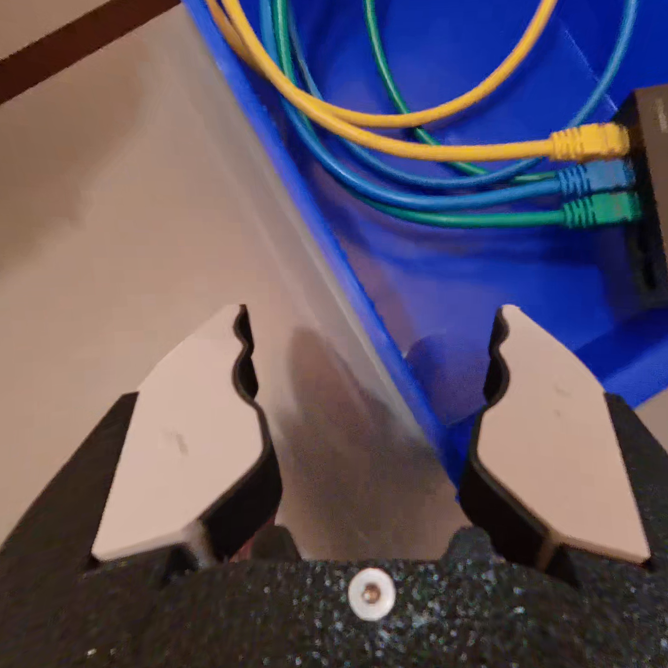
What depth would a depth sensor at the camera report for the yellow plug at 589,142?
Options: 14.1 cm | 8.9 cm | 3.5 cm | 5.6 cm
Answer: 14.1 cm
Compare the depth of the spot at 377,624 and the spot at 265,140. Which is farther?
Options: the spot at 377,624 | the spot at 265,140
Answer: the spot at 265,140
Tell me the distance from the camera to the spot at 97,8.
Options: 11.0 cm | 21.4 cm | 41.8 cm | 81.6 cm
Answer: 21.4 cm
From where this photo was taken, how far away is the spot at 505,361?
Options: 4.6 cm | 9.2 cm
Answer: 9.2 cm
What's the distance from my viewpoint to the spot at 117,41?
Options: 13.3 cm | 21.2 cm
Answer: 21.2 cm
